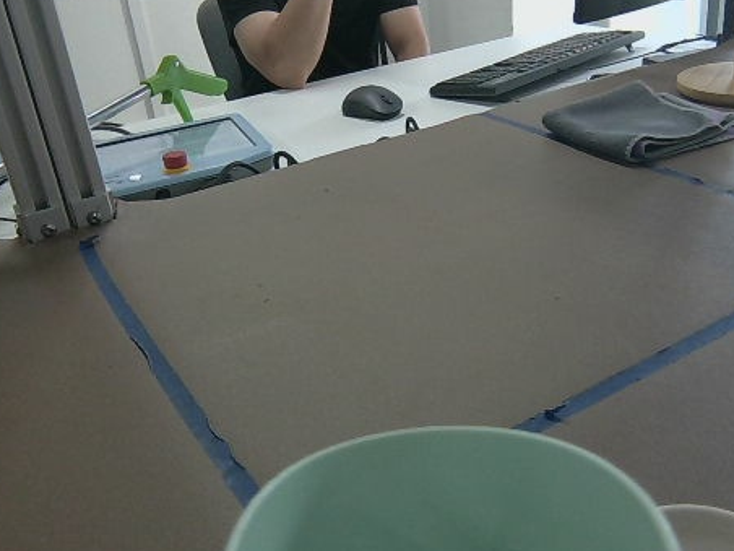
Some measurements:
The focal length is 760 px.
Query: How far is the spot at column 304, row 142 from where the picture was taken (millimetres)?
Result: around 1087 mm
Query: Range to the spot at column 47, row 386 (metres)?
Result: around 0.401 m
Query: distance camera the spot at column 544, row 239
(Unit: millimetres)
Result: around 496 mm
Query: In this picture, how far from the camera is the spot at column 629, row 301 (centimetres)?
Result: around 41.4 cm
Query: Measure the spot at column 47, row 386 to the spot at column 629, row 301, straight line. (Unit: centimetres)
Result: around 31.5 cm
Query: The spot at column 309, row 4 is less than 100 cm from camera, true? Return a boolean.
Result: false
